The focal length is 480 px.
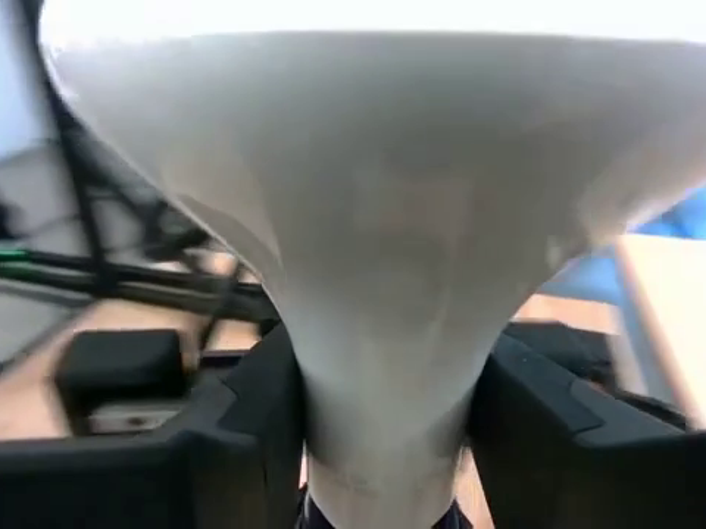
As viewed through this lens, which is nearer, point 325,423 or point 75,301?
point 325,423

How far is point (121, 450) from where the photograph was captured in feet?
0.115

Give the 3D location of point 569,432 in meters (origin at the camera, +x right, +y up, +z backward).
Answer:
(0.027, -0.021, -0.059)

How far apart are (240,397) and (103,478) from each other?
1.34 inches

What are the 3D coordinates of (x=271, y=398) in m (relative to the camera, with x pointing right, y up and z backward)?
(-0.012, -0.019, -0.069)

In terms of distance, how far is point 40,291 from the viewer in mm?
817

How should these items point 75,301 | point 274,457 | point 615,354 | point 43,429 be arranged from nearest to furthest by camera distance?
point 274,457 < point 43,429 < point 615,354 < point 75,301

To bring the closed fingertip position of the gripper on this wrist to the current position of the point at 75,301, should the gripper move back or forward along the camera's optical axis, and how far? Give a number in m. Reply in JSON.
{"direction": "forward", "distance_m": 0.670}

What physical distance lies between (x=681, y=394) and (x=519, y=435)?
64.1 cm

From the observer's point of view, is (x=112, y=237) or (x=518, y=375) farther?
(x=112, y=237)

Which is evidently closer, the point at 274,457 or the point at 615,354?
the point at 274,457

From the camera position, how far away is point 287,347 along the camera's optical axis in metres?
0.089

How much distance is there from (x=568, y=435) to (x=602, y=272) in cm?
91.8

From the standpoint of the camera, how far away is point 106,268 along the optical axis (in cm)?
74.8

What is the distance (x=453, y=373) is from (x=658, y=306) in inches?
32.58

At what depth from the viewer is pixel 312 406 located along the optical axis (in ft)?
0.272

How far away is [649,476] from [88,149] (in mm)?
736

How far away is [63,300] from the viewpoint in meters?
0.788

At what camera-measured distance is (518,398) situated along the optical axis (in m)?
0.073

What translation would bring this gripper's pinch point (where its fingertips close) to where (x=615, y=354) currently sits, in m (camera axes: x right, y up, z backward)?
(0.340, -0.102, -0.524)

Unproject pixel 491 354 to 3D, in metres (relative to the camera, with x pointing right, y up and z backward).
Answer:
(0.025, -0.016, -0.085)

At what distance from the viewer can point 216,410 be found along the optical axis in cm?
6.5

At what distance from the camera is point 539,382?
0.240ft

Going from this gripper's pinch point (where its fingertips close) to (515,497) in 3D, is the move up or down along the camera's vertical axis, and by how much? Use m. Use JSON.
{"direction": "down", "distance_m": 0.019}

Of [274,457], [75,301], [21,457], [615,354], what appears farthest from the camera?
[75,301]

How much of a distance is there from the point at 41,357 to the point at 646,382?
791mm

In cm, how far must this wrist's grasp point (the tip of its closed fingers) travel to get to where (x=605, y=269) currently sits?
89.9
